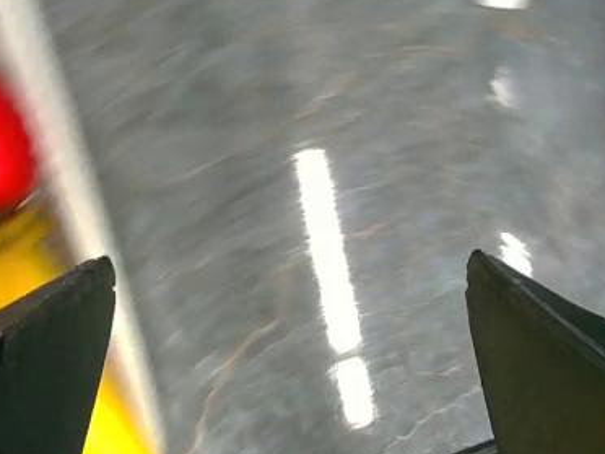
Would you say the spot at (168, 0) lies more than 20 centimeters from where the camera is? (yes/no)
yes
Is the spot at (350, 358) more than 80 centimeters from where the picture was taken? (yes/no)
no
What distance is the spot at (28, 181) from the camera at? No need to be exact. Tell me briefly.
The spot at (28, 181) is at a depth of 31 centimeters.
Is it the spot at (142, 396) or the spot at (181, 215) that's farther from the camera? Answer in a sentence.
For the spot at (142, 396) versus the spot at (181, 215), the deeper object is the spot at (181, 215).
